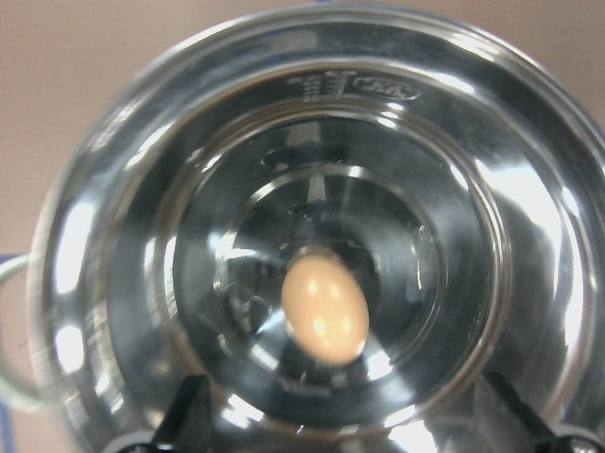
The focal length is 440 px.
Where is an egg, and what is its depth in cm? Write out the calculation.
Location: (324, 304)
Opposite edges: (312, 255), (339, 365)
Size in pixels = √((339 - 312)² + (365 - 255)²) = 113 px
Physical size ≈ 6.3 cm
Distance = focal length · physical size / size in pixels = 440 · 6.3 / 113 = 24.5 cm
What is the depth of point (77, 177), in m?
0.158
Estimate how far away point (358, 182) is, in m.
0.243
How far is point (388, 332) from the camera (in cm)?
25.5
